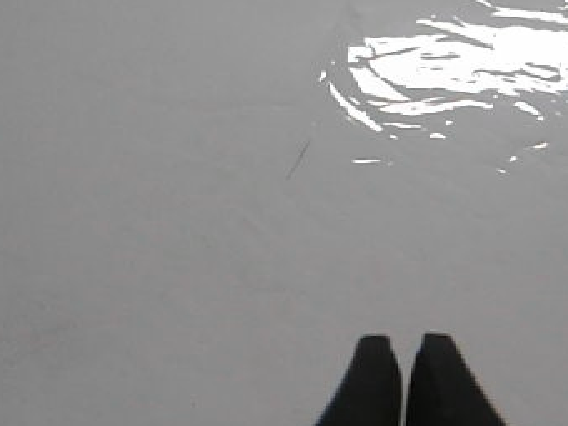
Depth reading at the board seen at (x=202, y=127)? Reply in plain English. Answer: I'd say 29.6 centimetres.
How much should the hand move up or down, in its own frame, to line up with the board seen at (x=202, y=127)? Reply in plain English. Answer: Move 2.0 centimetres down.
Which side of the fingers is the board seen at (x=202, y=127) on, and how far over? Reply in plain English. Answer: Just about 7.0 centimetres to the left.
